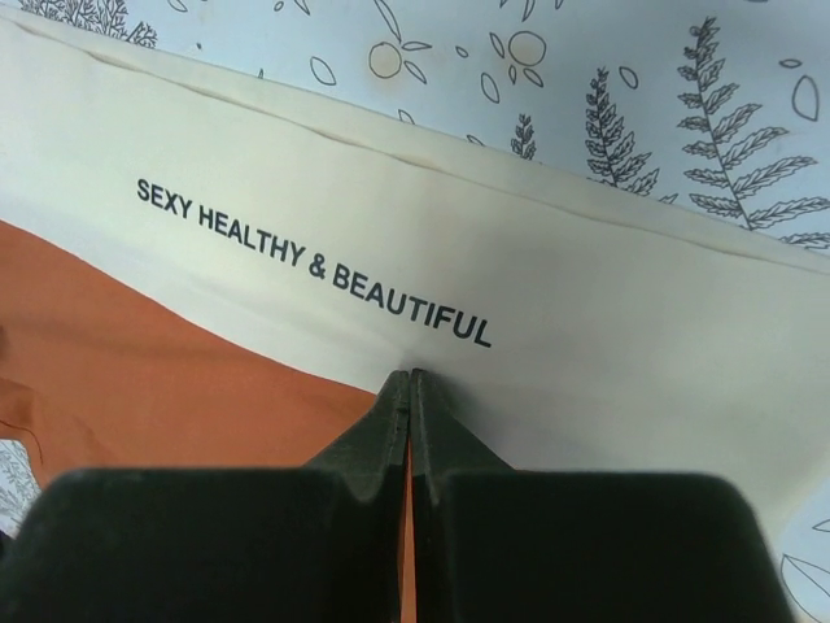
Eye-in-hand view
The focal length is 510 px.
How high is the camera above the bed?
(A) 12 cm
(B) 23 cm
A
